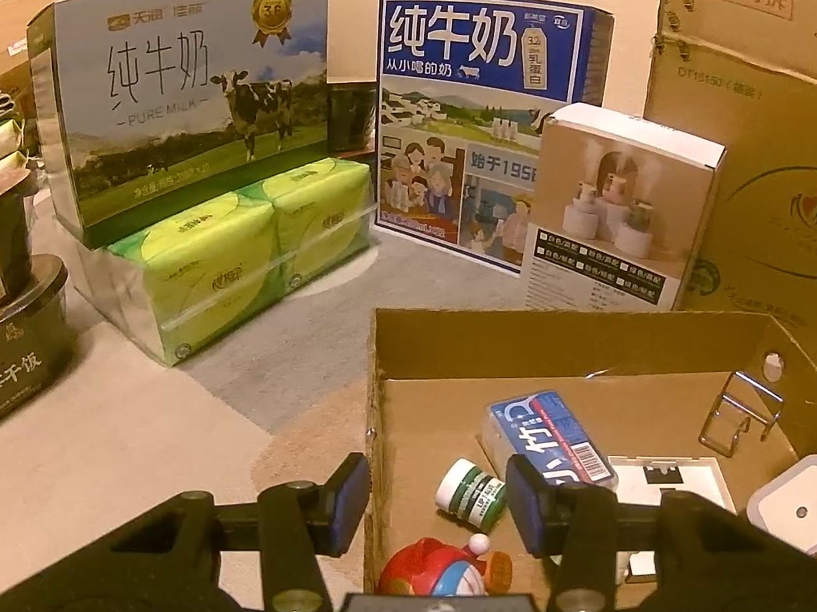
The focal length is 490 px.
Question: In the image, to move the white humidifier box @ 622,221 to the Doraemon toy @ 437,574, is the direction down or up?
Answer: Down

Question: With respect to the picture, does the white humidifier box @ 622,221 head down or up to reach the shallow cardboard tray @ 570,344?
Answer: Down

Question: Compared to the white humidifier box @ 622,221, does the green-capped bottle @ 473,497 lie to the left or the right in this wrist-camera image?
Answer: Left

